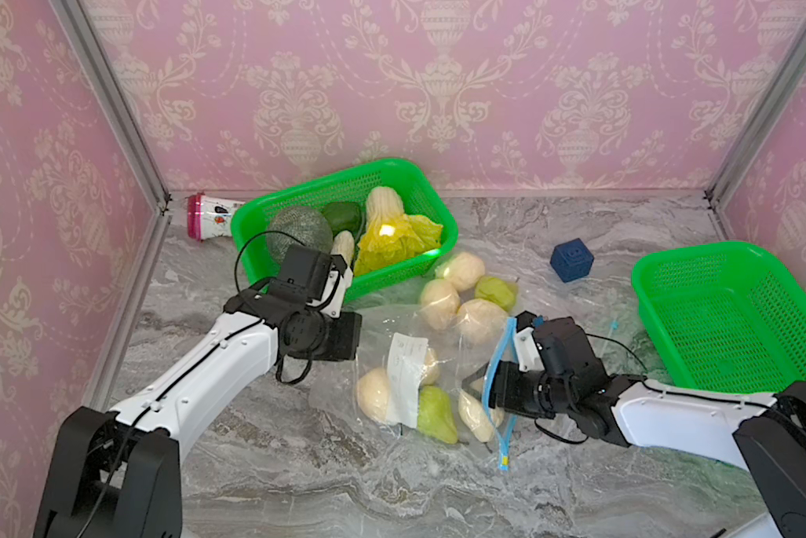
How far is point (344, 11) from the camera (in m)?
0.949
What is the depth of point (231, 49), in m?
1.002
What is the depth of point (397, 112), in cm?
110.1
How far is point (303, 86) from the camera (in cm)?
105.4
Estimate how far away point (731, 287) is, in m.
1.047
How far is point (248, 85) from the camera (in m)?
1.057
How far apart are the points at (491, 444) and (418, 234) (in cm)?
39.4
